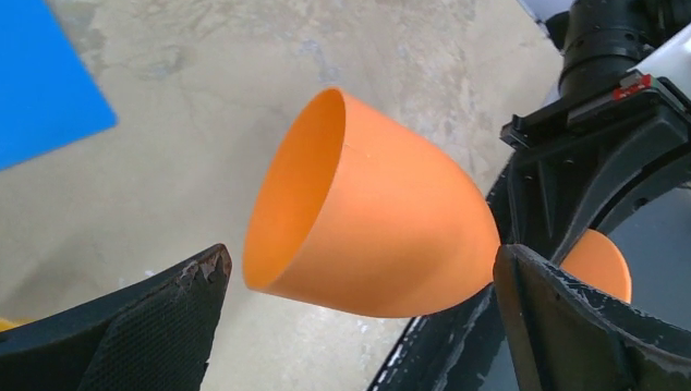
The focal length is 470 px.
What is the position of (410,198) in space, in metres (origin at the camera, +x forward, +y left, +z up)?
(0.161, -0.023, -0.001)

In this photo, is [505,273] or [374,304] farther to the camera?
[374,304]

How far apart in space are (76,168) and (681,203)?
88.1 centimetres

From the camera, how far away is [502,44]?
25.92 inches

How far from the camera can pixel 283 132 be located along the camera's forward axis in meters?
0.492

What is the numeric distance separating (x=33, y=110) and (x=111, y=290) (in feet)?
0.519

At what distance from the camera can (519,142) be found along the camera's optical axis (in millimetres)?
280

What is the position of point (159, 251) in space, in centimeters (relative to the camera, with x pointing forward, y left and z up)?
(42.4, 15.8, -4.7)

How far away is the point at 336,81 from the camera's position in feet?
1.734

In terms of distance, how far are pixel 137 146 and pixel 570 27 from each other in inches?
14.47

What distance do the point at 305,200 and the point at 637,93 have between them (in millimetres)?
165

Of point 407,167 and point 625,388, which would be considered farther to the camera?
point 407,167

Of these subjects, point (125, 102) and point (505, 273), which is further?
point (125, 102)

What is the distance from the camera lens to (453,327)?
525mm

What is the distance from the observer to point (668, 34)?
10.19 inches

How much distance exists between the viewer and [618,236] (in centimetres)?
66.8

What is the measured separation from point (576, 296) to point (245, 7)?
0.484 m

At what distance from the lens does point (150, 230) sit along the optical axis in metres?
0.424

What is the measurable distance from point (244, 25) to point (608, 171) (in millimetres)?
397

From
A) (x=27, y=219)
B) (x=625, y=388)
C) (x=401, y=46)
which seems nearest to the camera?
(x=625, y=388)

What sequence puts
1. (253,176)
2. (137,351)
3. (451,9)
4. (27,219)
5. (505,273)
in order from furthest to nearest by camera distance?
(451,9) → (253,176) → (27,219) → (505,273) → (137,351)

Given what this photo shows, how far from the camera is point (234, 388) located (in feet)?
1.402

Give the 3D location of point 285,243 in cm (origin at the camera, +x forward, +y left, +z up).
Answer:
(19.6, 2.4, -1.9)
